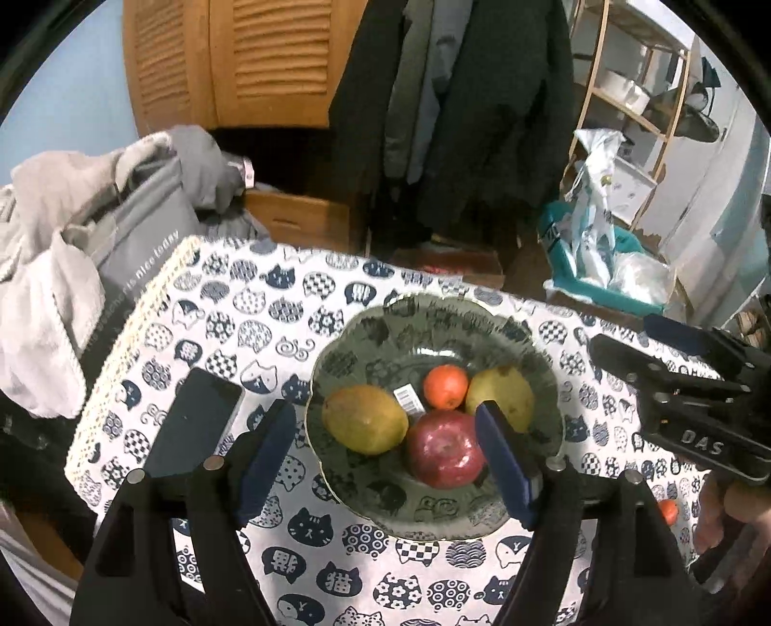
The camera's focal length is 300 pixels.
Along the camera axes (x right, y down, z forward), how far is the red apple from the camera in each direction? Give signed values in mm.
(50, 106, 216)
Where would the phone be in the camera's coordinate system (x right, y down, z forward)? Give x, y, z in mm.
(-184, 82, 263)
